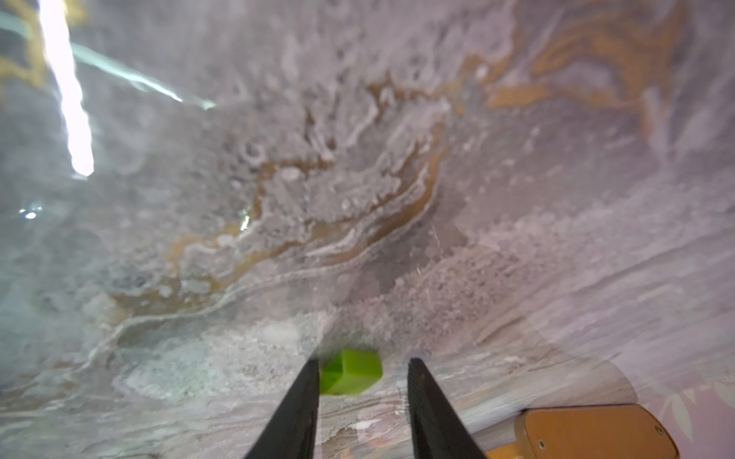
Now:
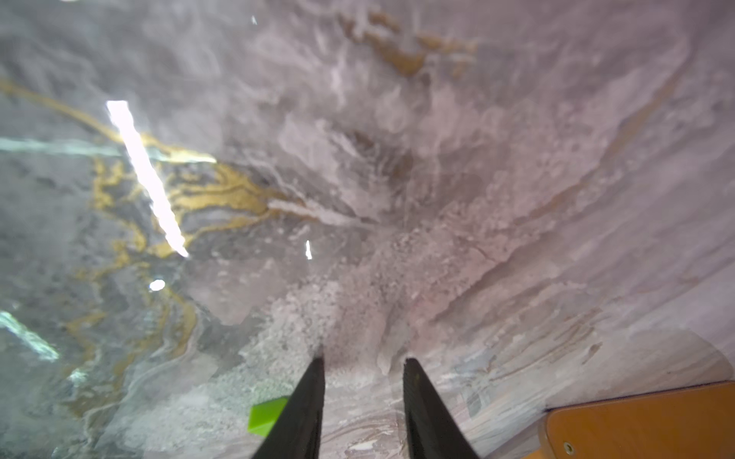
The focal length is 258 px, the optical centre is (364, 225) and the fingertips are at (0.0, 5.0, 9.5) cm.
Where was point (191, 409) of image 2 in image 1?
[261, 344]
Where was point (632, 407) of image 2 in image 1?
[580, 415]
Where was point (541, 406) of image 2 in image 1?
[519, 407]
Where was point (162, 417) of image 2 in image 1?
[217, 349]
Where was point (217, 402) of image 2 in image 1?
[298, 342]
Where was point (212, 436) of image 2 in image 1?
[240, 388]
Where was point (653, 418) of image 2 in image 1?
[593, 426]
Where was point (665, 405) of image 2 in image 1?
[599, 417]
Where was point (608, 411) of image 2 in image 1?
[566, 416]
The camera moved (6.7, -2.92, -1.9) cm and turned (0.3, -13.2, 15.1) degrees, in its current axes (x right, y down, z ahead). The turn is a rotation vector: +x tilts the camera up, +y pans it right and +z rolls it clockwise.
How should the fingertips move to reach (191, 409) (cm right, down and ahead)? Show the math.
Same point in image 1: (261, 344)
Lens distortion: small
Without the rotation = (261, 344) rotated by (-0.3, 13.2, -15.1) degrees = (357, 354)
Parallax in x = 357 − 191 = 166 px
Pixels from centre = 357 − 364 = -7 px
Depth = (focal length × move right − pixels from centre × move ahead) ÷ parallax = (258 × 6.7 − (-7) × (-1.9)) ÷ 166 = (1728.6 − 13.3) ÷ 166 = 1715.3 ÷ 166 = 10.3 cm
Right of the camera ≈ -6.9 cm
Down from the camera ≈ 6.9 cm
From the fingertips = (right, down, depth) − fingertips = (-6.9, 6.9, 10.3) − (0.0, 5.0, 9.5) = (-6.9, 1.9, 0.8) cm
Between the fingers? no
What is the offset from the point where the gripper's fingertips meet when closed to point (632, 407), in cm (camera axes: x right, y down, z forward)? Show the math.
Same point in image 1: (580, 415)
Lens distortion: small
Without the rotation = (580, 415) rotated by (-0.3, 13.2, -15.1) degrees = (773, 385)
Parallax in x = 773 − 632 = 141 px
Pixels from centre = 773 − 364 = 409 px
Depth = (focal length × move right − pixels from centre × move ahead) ÷ parallax = (258 × 6.7 − 409 × (-1.9)) ÷ 141 = (1728.6 − (-777.1)) ÷ 141 = 2505.7 ÷ 141 = 17.8 cm
Right of the camera ≈ 18.6 cm
Down from the camera ≈ 11.8 cm
From the fingertips = (right, down, depth) − fingertips = (18.6, 11.8, 17.8) − (0.0, 5.0, 9.5) = (18.6, 6.8, 8.3) cm
Between the fingers? no
